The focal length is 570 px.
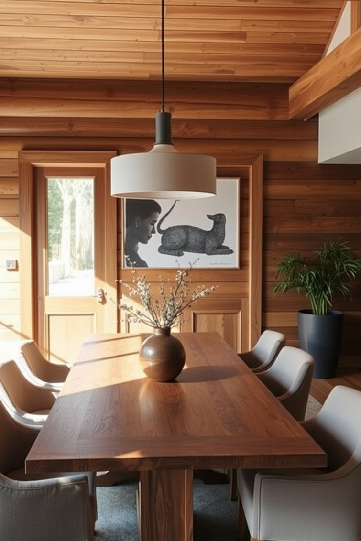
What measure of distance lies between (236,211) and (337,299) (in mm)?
1372

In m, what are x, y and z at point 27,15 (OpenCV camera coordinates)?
(-1.24, -2.07, 4.57)

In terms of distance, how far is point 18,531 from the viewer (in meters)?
2.04

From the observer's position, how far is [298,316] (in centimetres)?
560

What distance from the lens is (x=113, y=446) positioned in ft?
6.52

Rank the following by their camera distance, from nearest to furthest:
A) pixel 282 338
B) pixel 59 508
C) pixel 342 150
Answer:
pixel 59 508, pixel 282 338, pixel 342 150

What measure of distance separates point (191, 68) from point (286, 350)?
3.05 m

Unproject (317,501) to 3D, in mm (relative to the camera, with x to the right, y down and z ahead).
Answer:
(513, 869, 2143)

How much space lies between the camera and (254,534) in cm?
219

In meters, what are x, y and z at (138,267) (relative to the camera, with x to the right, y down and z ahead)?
(-0.41, -0.03, 5.53)

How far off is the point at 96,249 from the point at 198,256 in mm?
1000

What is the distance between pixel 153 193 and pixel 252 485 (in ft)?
4.47

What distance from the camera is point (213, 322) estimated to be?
5.65m

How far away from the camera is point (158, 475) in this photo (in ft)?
7.57

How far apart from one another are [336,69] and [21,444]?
3.40 m

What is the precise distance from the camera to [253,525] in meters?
2.19

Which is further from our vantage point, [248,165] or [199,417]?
[248,165]

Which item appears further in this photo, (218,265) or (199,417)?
(218,265)

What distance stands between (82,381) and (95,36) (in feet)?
10.6

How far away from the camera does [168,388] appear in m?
2.73

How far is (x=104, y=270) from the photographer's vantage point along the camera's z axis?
5.51 meters

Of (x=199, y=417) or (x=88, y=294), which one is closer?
(x=199, y=417)

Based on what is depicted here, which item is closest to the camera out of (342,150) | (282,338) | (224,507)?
(224,507)
